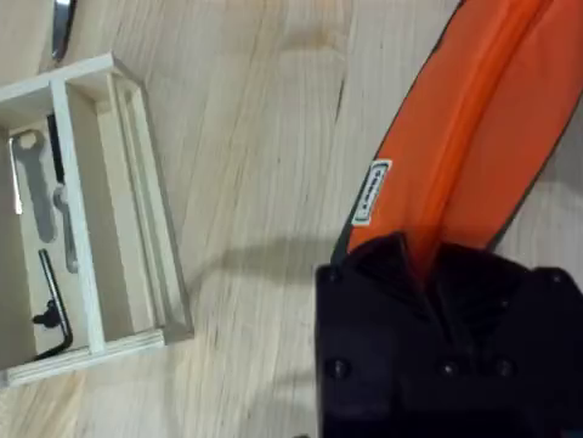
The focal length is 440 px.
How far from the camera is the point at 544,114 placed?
0.220 metres

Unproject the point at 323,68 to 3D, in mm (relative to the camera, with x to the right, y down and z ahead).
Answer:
(22, -102, 301)

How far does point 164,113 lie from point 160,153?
0.096 feet

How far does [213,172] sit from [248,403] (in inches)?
5.92

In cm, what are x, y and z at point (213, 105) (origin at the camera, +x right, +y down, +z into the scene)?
(-5.4, -7.9, 31.0)

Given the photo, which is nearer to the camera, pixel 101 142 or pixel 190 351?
pixel 190 351

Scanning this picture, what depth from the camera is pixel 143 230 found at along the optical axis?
287mm

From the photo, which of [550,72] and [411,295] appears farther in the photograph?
[550,72]

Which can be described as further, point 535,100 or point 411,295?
point 535,100

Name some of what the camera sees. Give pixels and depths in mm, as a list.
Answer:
- orange fabric (493,111): 206 mm

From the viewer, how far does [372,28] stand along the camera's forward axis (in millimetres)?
299

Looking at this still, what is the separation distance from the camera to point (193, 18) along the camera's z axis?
0.325m

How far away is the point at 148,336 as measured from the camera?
0.246 meters

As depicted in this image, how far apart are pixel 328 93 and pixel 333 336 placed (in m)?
0.212

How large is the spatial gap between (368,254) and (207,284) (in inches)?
6.26

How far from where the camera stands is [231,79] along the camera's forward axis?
0.311m

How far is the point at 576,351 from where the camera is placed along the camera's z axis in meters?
0.105

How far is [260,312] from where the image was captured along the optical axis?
281mm
